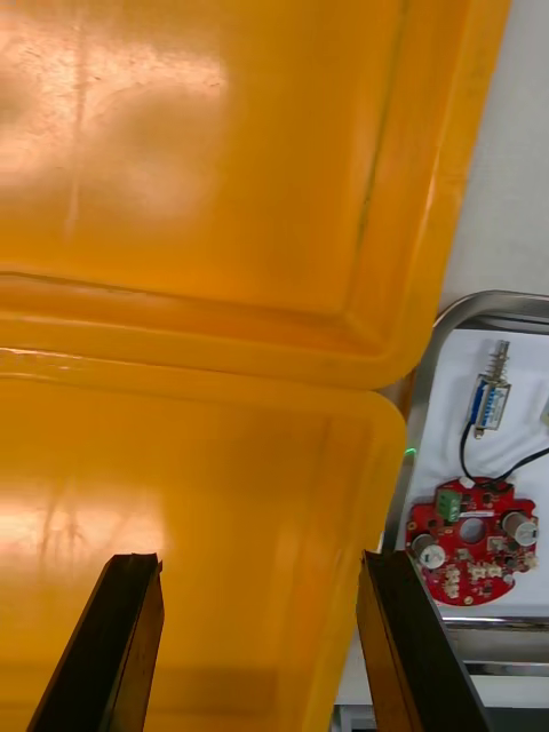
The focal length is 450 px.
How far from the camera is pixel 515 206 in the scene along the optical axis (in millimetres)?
249

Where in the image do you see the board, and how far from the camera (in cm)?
[471, 551], 29.6 cm

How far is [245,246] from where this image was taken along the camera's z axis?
9.58 inches

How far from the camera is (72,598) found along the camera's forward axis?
295mm

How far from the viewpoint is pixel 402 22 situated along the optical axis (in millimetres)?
219

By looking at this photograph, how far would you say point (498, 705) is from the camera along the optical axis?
35.5 cm

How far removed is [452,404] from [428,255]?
0.409 feet

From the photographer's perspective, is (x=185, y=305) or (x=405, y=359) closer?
(x=405, y=359)

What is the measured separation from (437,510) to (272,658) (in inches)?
6.40

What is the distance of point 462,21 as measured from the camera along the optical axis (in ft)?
0.539

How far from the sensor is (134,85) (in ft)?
0.717

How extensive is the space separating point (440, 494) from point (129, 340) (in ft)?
0.721

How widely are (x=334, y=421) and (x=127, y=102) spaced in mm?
202

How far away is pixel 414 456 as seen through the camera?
0.255 meters

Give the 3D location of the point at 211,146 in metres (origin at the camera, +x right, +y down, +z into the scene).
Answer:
(-0.027, -0.106, 0.229)

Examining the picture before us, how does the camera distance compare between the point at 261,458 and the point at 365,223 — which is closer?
the point at 365,223

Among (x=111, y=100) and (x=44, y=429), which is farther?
(x=44, y=429)

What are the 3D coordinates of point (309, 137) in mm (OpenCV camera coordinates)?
(24, -112, 231)
